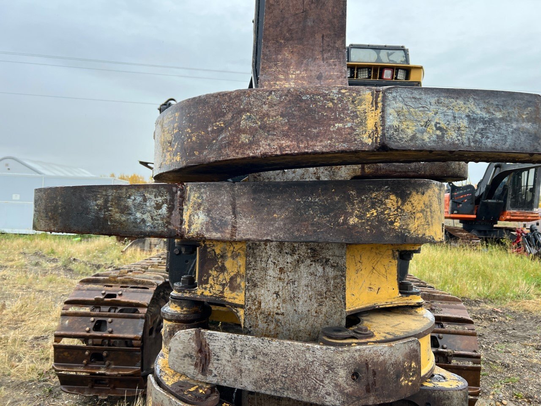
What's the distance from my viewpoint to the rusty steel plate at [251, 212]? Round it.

The camera is 64 in from the rusty steel plate at [251, 212].

